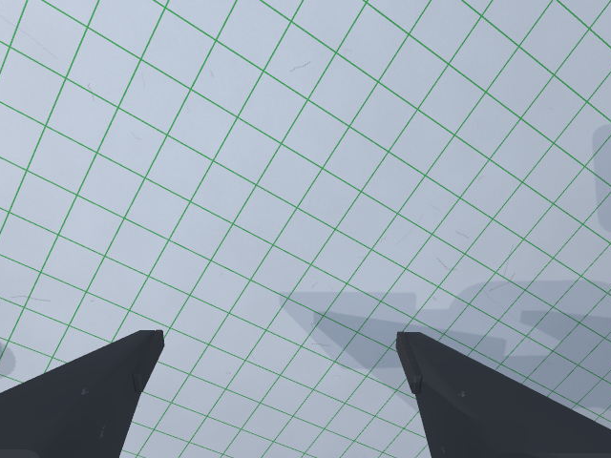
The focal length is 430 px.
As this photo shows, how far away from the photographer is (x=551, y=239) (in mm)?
176

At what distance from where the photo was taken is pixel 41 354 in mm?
170

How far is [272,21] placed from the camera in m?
0.135

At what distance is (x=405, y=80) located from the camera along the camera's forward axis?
0.480 feet

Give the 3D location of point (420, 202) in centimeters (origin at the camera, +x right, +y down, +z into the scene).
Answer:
(4.3, -1.0, 16.4)

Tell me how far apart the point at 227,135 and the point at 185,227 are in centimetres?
3.7

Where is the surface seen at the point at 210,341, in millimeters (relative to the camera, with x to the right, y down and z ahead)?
(-39, 46, 176)

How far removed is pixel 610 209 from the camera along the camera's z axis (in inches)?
6.87

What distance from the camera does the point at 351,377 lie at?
0.192 meters

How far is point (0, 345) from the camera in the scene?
0.166 m

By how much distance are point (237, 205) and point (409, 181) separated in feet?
0.208

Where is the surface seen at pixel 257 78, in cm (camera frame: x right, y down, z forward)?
(-1.6, -4.9, 14.1)

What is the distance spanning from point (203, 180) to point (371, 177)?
0.060 meters

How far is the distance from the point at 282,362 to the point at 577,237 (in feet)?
0.429

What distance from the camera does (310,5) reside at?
0.441 feet

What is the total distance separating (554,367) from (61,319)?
0.214m

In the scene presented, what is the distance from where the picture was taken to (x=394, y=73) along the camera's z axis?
14.5 centimetres
